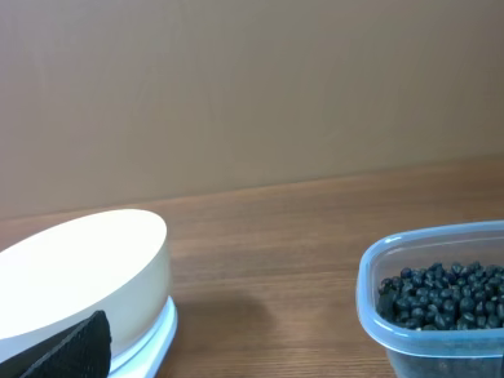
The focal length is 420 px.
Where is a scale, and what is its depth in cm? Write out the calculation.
Position in the image: (135, 364)
Edge pixels: (123, 353), (156, 370)
Size in the image = √((156 - 123)² + (370 - 353)²) = 37 px
Physical size ≈ 2.9 cm
Distance = focal length × physical size / size in the image = 420 × 2.9 / 37 = 32.9 cm
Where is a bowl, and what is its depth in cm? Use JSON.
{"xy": [83, 267], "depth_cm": 40.6}
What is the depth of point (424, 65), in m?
0.56
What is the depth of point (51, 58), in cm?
59.9
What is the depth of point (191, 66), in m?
0.59
